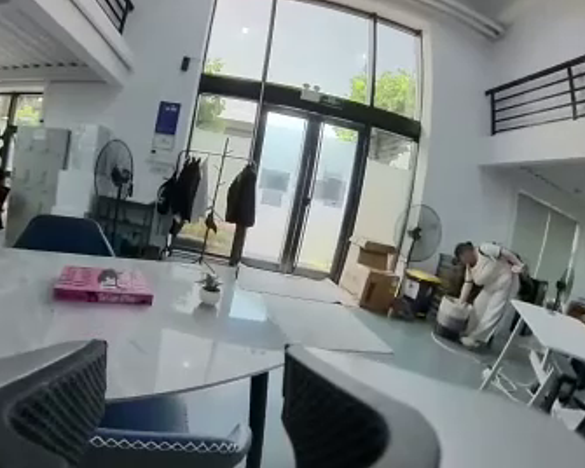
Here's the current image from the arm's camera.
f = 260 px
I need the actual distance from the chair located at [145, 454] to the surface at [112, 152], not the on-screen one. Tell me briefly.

Straight-line distance, the chair located at [145, 454] to the surface at [112, 152]: 361 cm.

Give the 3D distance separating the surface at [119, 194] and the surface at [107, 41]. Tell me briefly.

The 3D distance between the surface at [119, 194] and the surface at [107, 41] comes to 192 cm.

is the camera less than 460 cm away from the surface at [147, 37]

Yes

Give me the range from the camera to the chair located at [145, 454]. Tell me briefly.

Along the camera's viewing axis, the chair located at [145, 454] is 19 cm out.

